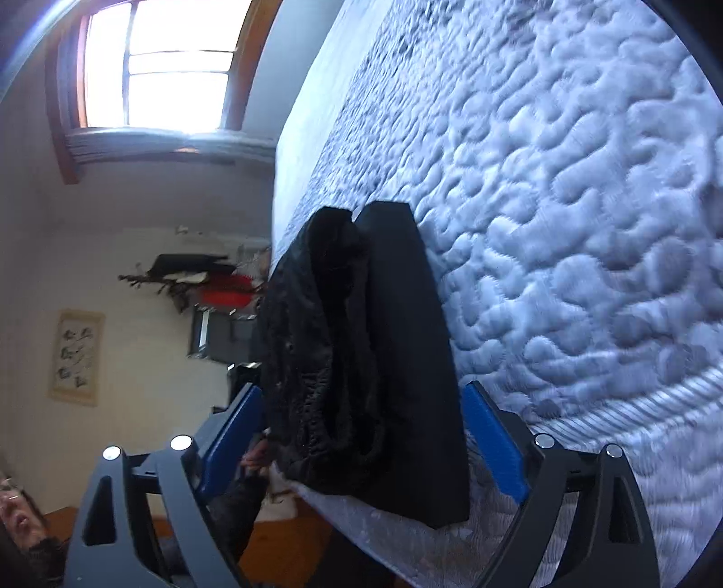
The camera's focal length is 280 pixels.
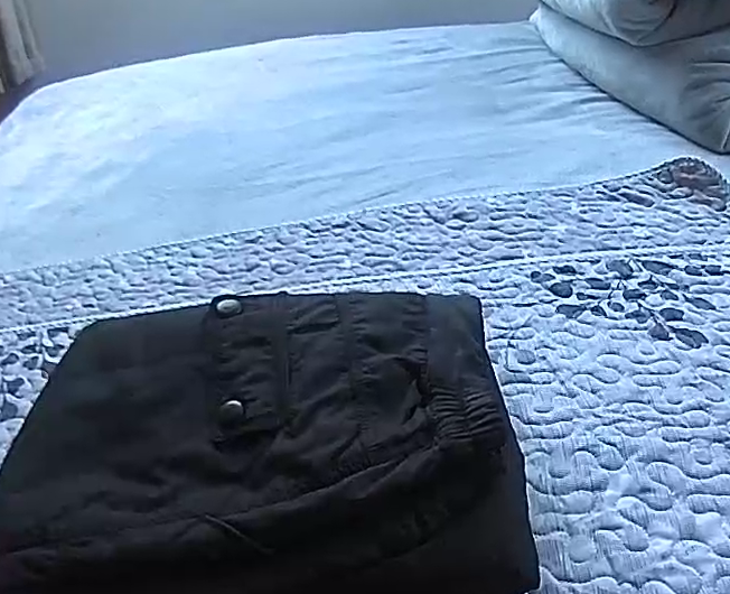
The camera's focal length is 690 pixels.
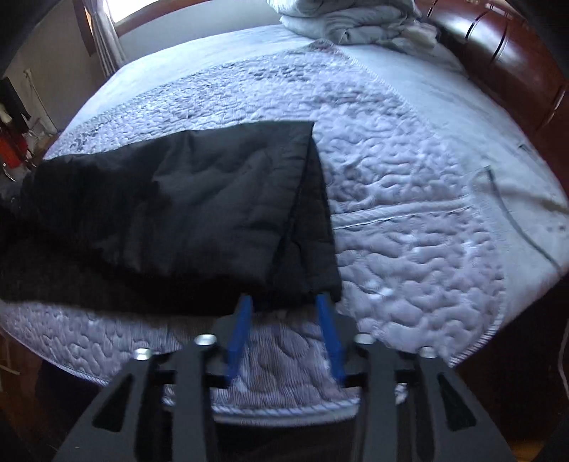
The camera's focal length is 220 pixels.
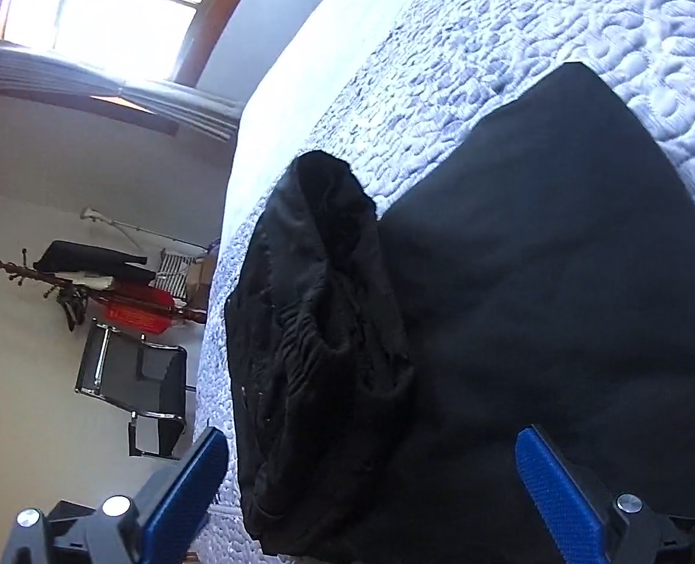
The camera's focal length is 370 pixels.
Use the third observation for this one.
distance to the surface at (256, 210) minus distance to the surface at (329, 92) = -14.0 cm
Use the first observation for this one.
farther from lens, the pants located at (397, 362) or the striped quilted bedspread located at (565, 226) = The pants
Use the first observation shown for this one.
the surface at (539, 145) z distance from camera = 9.6 cm
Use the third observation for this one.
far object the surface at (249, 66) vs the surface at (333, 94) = The surface at (249, 66)
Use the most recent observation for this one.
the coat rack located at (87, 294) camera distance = 181.8 cm
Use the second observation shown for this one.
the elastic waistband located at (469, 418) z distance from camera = 36.3 cm
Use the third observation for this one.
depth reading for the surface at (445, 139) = 23.0 cm
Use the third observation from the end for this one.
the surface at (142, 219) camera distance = 87.0 cm
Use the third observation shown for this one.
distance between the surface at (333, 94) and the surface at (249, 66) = 31.1 cm
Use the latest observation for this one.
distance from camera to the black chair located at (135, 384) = 172.0 cm
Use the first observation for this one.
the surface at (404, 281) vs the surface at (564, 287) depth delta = 7.8 cm
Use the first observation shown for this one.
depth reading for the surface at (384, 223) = 18.8 cm
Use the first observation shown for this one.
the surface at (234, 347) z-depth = 208.2 cm
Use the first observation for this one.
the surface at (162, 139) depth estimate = 141.7 cm
